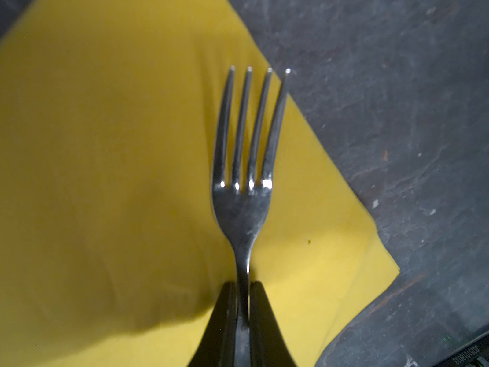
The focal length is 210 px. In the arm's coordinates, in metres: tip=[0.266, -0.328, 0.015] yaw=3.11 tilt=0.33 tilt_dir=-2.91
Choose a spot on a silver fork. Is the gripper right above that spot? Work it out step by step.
Silver fork: pixel (240, 207)
Going straight down, the gripper lands at: (239, 296)
Error right in the picture ≈ 0.001 m
Error up in the picture ≈ 0.044 m
Picture right, in the arm's axes = (cos(yaw), sin(yaw)) = (cos(3.11), sin(3.11)) = (-1.000, 0.032)
Picture up, in the arm's axes = (-sin(yaw), cos(yaw)) = (-0.032, -1.000)
Move = error right × picture right + error up × picture up = 0.001 × (-1.000, 0.032) + 0.044 × (-0.032, -1.000) = (-0.002, -0.044) m
Target = tip + move = (0.266, -0.328) + (-0.002, -0.044) = (0.264, -0.372) m
Distance to move = √((-0.002)² + (-0.044)²) = 0.044 m
Lined up (within 0.02 m)? 0.044 ≥ 0.02, so no
